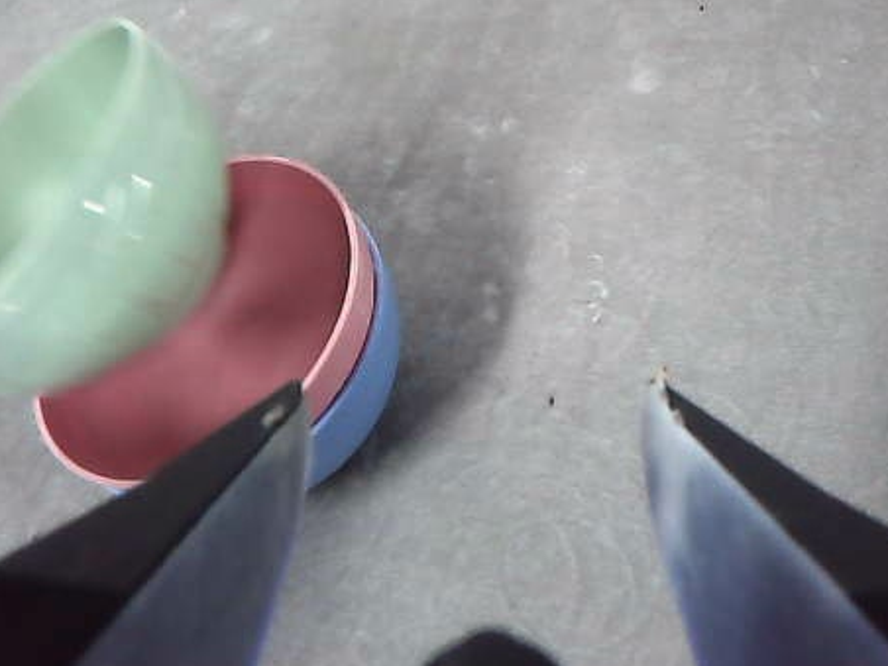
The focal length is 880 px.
### how far do the fingers have to go forward to get to the red bowl at 205,346
Use inches.
Along the tool axis, the red bowl at 205,346 sits beyond the tool tip by 10.2 inches.

### How far is the green bowl at 59,224 in front of your fingers, counting only the direction they point (inches)?
The forward offset of the green bowl at 59,224 from the gripper's fingertips along the gripper's axis is 5.5 inches.

### distance left right from fingers to the red bowl at 205,346 (inches)?
The TCP must translate sideways to align with the red bowl at 205,346, by 5.1 inches to the left.

### How much do the fingers need to go left or right to get in line with the green bowl at 59,224 (inches)?
Taken left-right from the claw, the green bowl at 59,224 is located 5.0 inches to the left.

